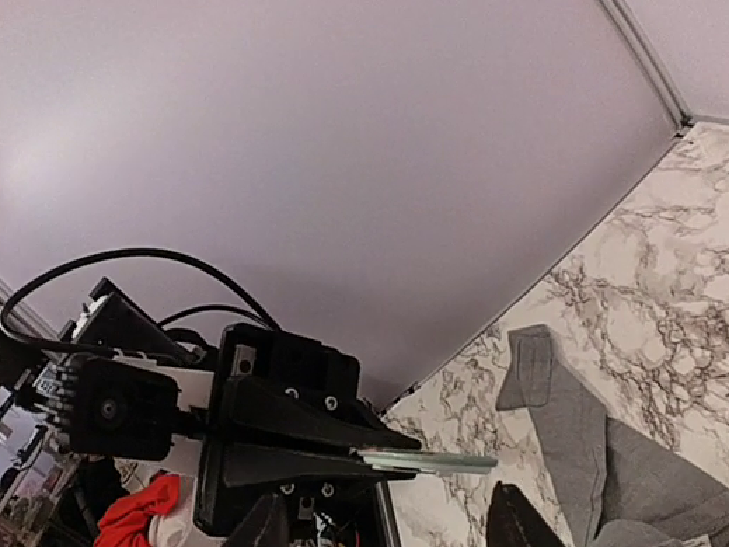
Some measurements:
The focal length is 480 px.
Prompt: Depth estimate for the point at (167,229), please. (in mm)
Response: roughly 663 mm

Prompt: closest to cam between the point at (659,502) and the point at (314,366)?
Response: the point at (314,366)

Prompt: Along the camera's viewing axis, how much farther is the point at (292,208) than the point at (726,232) in mm?
Response: roughly 232 mm

Prompt: What is the depth value of the point at (428,305) in mm?
Response: roughly 748 mm

